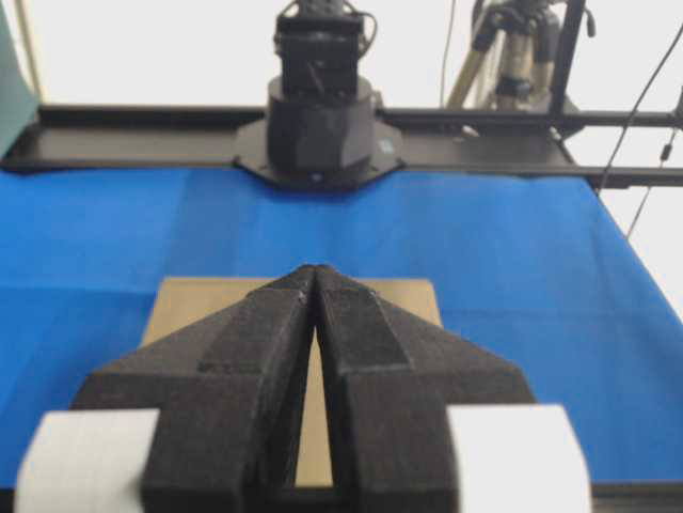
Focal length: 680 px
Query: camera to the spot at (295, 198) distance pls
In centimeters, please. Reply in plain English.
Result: Approximately 74.7 centimetres.
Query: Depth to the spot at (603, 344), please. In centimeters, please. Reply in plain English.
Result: Roughly 53.5 centimetres from the viewpoint.
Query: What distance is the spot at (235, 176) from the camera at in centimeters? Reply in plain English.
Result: About 79.3 centimetres from the camera.
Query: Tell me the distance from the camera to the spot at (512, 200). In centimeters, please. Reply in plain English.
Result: About 74.8 centimetres from the camera.
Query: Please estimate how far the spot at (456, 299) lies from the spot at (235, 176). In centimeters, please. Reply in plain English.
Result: roughly 32.8 centimetres
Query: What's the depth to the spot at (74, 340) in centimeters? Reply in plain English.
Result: 53.5 centimetres, roughly.
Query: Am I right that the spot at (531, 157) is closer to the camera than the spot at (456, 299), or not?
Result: No
